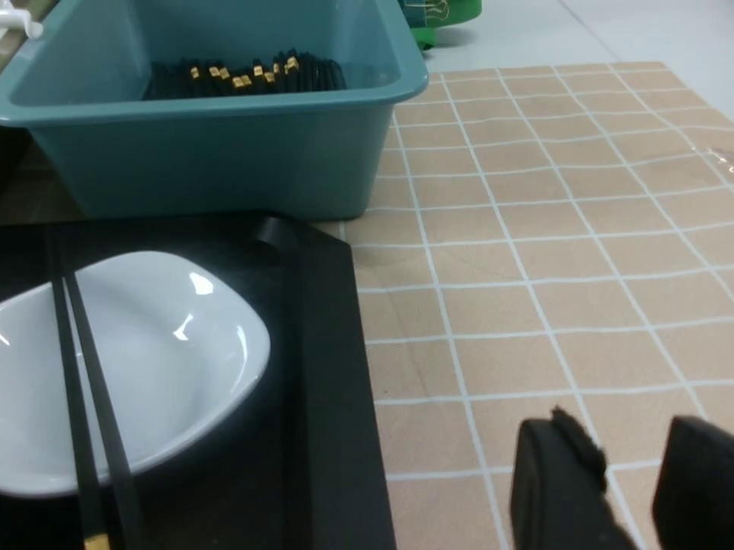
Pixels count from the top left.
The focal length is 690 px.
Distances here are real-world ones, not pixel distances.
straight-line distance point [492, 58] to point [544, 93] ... 8.6 centimeters
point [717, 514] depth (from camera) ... 9.0 centimeters
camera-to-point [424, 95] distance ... 58.9 centimeters
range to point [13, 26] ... 43.6 centimeters
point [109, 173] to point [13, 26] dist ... 13.9 centimeters
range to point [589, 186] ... 46.9 centimeters
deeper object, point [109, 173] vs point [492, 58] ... point [492, 58]
